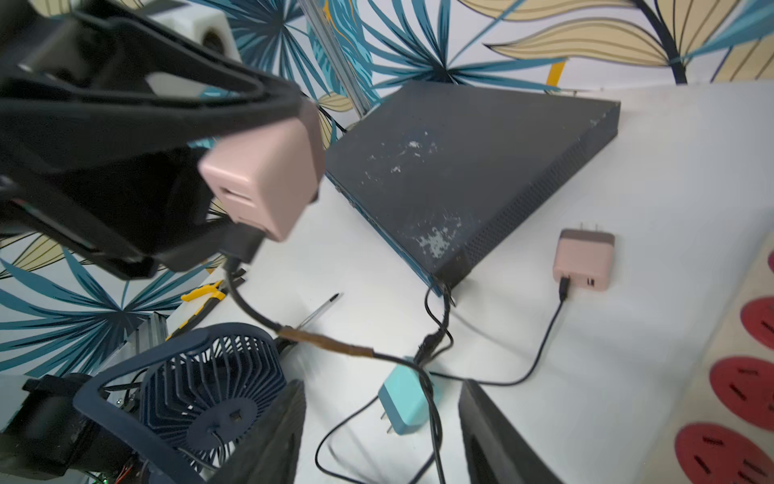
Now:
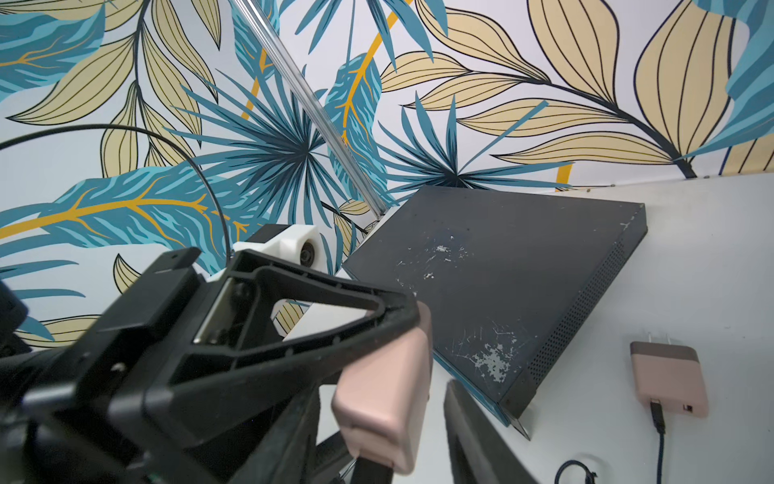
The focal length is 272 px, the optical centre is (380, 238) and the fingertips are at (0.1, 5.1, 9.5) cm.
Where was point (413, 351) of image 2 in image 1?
[287, 138]
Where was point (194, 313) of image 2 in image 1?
[23, 42]
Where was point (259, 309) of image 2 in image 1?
[121, 68]
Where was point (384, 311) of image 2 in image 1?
[262, 94]
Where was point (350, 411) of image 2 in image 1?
[213, 171]
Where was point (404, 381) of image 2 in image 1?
[271, 158]
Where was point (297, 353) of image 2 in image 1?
[154, 107]
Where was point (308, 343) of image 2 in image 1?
[170, 103]
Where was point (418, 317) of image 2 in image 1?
[298, 107]
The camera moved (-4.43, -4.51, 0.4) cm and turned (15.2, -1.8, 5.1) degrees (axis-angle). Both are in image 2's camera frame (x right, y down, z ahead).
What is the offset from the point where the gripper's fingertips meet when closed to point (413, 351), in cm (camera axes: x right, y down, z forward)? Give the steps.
In image 1: (287, 138)
Lens distortion: small, but non-square pixels can throw off triangulation
Depth ≈ 9.4 cm
Right of the camera ≈ 1.1 cm
Down from the camera ≈ 3.7 cm
From the fingertips = (right, down, depth) - fingertips = (1.1, 3.7, 9.4) - (0.1, 5.1, 9.5) = (1.0, -1.4, -0.1) cm
If I closed now, would that point be between the fingertips? maybe
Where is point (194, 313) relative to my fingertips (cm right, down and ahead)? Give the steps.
In image 1: (23, 42)
Lens distortion: small, but non-square pixels can throw off triangulation
Depth ≈ 9.2 cm
Right of the camera = (x - centre x) · depth / focal length = (194 - 380) · 9.2 / 272 = -6.3 cm
Down from the camera = (y - centre y) · depth / focal length = (313 - 238) · 9.2 / 272 = 2.5 cm
From the fingertips = (right, down, depth) - fingertips = (-6.3, 2.5, 9.2) - (0.1, 5.1, 9.5) = (-6.4, -2.6, -0.3) cm
If I closed now, would that point be between the fingertips? no
